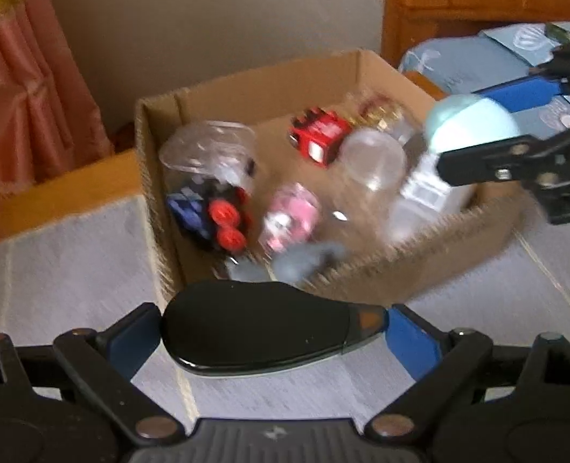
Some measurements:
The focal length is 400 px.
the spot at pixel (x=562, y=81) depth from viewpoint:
0.168 m
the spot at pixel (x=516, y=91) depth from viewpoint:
0.190 m
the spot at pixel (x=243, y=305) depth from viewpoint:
0.140 m
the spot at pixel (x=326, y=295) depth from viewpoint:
0.219 m
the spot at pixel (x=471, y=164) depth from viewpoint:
0.168 m
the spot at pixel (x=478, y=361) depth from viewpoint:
0.080 m
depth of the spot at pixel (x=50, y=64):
0.548 m
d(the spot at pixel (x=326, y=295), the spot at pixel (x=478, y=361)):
0.141 m
